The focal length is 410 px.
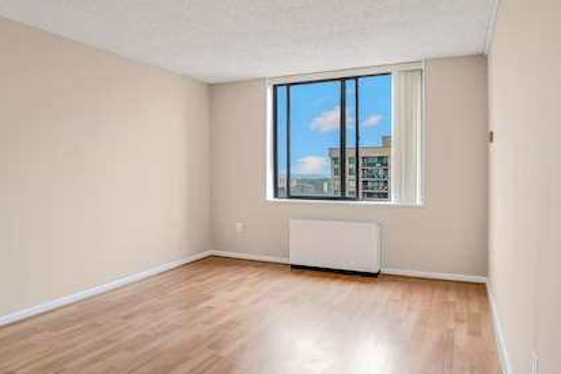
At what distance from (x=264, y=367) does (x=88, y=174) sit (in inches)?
107

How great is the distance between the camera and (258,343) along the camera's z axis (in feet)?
9.90

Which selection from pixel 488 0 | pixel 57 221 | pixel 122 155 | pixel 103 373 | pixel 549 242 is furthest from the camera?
pixel 122 155

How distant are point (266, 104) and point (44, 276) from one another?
3.47 meters

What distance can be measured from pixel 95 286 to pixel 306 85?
368 centimetres

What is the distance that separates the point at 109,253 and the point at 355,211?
117 inches

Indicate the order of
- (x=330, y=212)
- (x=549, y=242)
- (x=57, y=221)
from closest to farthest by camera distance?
(x=549, y=242) → (x=57, y=221) → (x=330, y=212)

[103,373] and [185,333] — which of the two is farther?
[185,333]

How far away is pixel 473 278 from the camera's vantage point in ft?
15.3

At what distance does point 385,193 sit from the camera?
525cm

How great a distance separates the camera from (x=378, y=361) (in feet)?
9.01

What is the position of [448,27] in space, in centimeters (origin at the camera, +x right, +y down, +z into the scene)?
(152, -143, 373)

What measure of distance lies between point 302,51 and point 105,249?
301 centimetres

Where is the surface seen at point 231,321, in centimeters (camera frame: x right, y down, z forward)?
(-42, 115, 345)

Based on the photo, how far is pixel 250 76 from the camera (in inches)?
222

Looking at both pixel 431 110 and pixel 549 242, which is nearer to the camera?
pixel 549 242

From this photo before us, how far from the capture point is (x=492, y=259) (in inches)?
156

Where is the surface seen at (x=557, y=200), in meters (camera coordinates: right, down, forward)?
(0.90, 0.04, 1.35)

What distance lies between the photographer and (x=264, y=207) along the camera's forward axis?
5766mm

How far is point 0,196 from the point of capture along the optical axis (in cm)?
333

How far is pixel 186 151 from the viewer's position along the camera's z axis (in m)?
5.60

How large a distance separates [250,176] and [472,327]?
3452 mm

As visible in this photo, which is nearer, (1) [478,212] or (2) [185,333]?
(2) [185,333]
